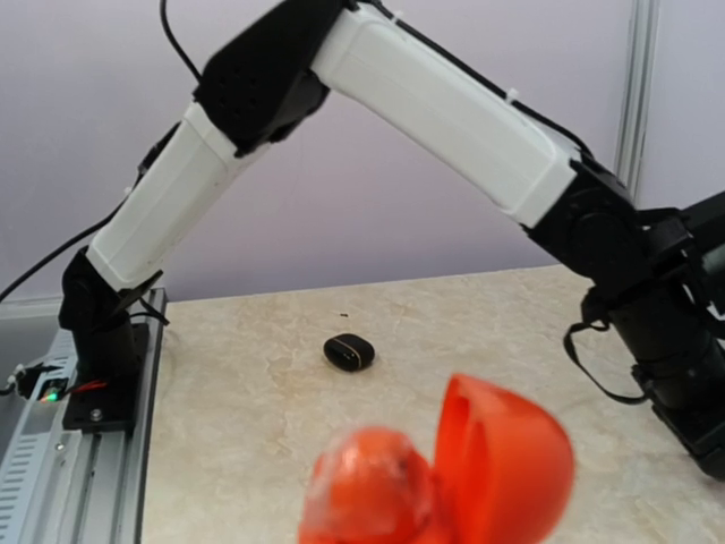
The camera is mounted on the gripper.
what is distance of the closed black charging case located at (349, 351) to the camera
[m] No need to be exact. 0.61
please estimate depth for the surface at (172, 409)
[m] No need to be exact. 0.54
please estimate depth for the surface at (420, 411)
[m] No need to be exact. 0.54
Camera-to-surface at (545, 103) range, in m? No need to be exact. 0.83
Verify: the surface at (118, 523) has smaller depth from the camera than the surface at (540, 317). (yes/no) yes
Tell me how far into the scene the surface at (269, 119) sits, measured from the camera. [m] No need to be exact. 0.37
